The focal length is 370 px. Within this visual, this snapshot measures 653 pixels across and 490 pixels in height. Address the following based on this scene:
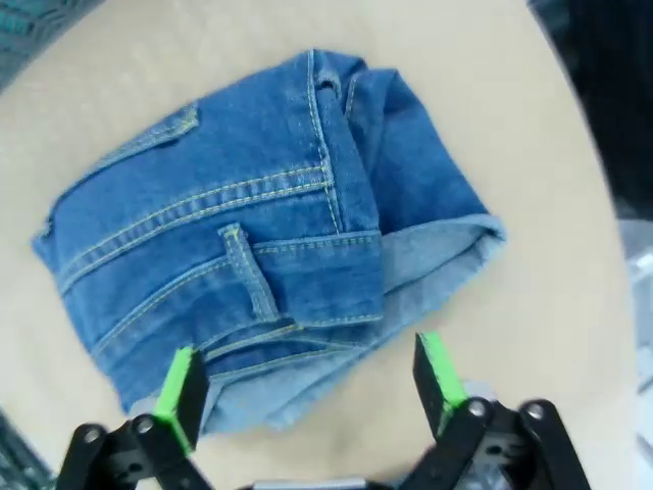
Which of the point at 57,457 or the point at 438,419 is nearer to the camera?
the point at 438,419

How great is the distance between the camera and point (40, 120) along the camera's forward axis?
0.203 metres

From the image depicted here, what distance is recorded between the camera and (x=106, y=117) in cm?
20.6

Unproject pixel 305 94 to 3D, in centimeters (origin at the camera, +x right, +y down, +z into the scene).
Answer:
(-1.0, -7.5, 16.4)

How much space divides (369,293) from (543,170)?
0.505 ft

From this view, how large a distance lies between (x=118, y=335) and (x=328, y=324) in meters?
0.114

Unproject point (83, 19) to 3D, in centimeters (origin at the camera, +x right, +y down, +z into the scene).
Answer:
(-17.8, -17.0, 18.8)

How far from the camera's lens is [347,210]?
170 mm

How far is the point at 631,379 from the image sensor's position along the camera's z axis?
10.42 inches

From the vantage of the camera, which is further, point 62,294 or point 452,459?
point 62,294

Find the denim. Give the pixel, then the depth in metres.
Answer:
[256, 265], 0.175 metres

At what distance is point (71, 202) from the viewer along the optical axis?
6.81 inches

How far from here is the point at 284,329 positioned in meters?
0.201

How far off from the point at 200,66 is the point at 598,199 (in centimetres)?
29.3

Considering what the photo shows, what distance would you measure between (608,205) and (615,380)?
6.82 inches

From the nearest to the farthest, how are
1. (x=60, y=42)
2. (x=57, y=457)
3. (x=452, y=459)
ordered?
(x=452, y=459)
(x=60, y=42)
(x=57, y=457)

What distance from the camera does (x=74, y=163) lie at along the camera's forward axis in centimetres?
21.2

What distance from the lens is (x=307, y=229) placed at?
0.552 feet
